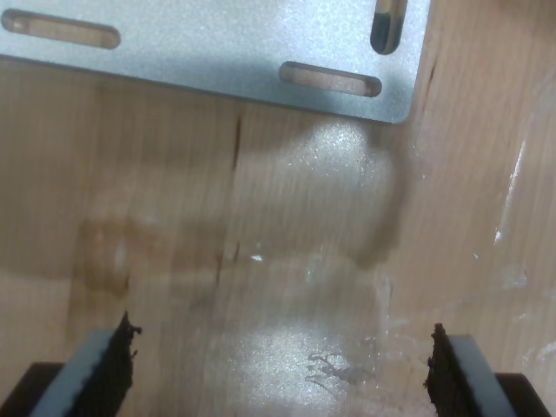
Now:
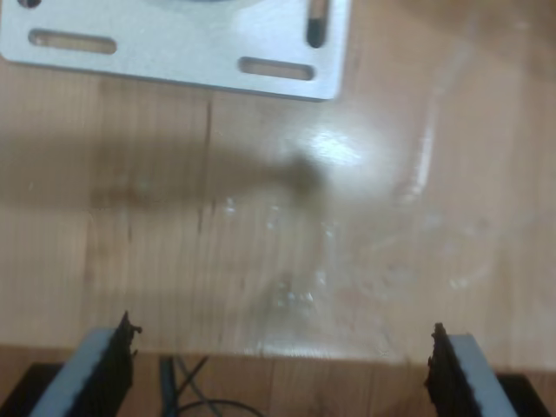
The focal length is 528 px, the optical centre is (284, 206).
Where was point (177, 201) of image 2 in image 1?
[190, 242]
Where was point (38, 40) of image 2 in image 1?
[16, 26]
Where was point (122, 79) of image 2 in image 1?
[126, 82]
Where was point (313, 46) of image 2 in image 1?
[379, 51]
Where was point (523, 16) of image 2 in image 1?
out of view
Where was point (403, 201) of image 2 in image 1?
[477, 254]
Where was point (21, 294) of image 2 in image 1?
out of view
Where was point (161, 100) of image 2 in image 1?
[176, 111]
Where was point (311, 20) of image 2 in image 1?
[378, 15]
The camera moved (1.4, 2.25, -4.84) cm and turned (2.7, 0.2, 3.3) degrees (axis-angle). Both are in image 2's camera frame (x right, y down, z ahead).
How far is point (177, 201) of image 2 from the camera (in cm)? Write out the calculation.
Same point in image 1: (190, 242)
Lens distortion: small
Corrected for the turn = (190, 242) rotated by (-2.7, -0.2, -3.3) degrees = (191, 273)
Parallax in y = 273 − 201 = 72 px
Pixels from centre = 273 − 206 = 67 px
Depth = (focal length × move down − pixels from centre × move ahead) / parallax = (528 × 2.25 − 67 × (-4.84)) / 72 = (1188 − (-324.28)) / 72 = 1512.28 / 72 = 21.0 cm
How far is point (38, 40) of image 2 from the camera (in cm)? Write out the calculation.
Same point in image 1: (16, 26)
Lens distortion: small
Corrected for the turn = (16, 26) rotated by (-2.7, -0.2, -3.3) degrees = (8, 69)
Parallax in x = 8 − 38 = -30 px
Pixels from centre = 8 − 284 = -276 px
Depth = (focal length × move right − pixels from centre × move ahead) / parallax = (528 × 1.4 − (-276) × (-4.84)) / (-30) = (739.2 − 1335.84) / (-30) = -596.64 / (-30) = 19.9 cm
